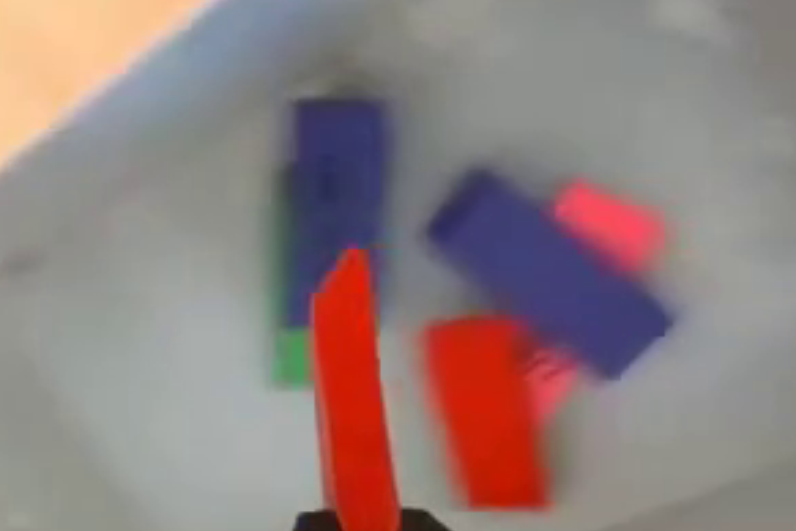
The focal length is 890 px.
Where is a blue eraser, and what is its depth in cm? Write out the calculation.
Position in the image: (553, 283)
Opposite edges: (450, 200), (640, 352)
Apparent span = sqrt((640 - 450)^2 + (352 - 200)^2) = 243 px
Real span ≈ 5.0 cm
Distance = focal length * real span / apparent span = 890 * 5.0 / 243 = 18.3 cm
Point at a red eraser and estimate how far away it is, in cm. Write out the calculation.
Position in the image: (474, 348)
Opposite edges: (444, 422), (530, 408)
Apparent span = sqrt((530 - 444)^2 + (422 - 408)^2) = 87 px
Real span ≈ 1.9 cm
Distance = focal length * real span / apparent span = 890 * 1.9 / 87 = 19.4 cm
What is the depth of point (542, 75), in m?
0.17
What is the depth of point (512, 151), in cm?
18.0
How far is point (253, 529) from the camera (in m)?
0.23
